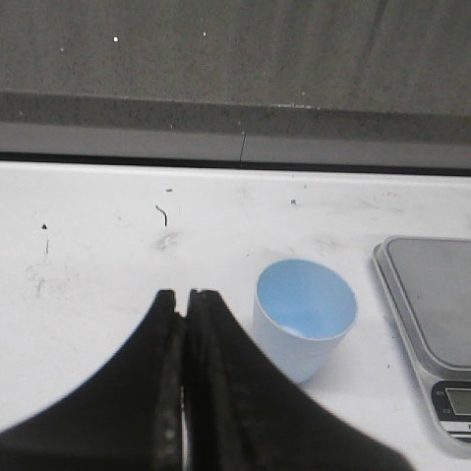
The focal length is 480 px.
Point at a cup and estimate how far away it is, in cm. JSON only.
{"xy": [305, 305], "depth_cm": 41.2}
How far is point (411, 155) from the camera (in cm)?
60.9
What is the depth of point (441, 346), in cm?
39.0
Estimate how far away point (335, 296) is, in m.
0.38
